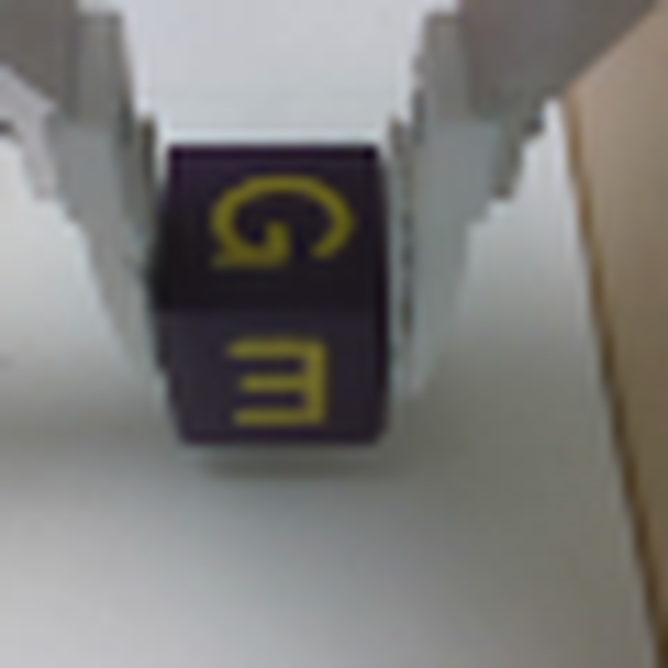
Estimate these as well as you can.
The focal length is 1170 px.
> The point at (5, 350) is how far from the camera?
22.6 centimetres.
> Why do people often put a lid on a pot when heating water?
A lid keeps heat in, so the water boils faster.
> I want to know how far the point at (228, 295) is from the camera.
18.4 centimetres.
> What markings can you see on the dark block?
It has yellow letters on it that look like a G and an E.
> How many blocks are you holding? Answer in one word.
One
> Less than 40 centimetres from the camera: is that where the purple block at pixel (283, 317) is? (Y/N)
Y.
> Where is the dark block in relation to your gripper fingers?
The dark block is between your two gripper fingers.
> the point at (350, 640) vs the point at (562, 116), which is further away
The point at (562, 116).
